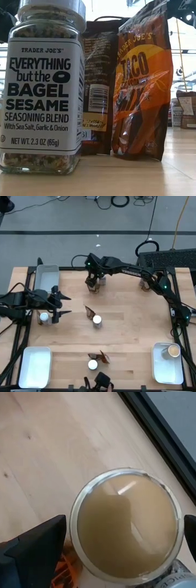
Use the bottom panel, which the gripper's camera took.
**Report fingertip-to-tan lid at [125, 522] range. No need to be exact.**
1 inch

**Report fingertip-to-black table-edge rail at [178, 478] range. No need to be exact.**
5 inches

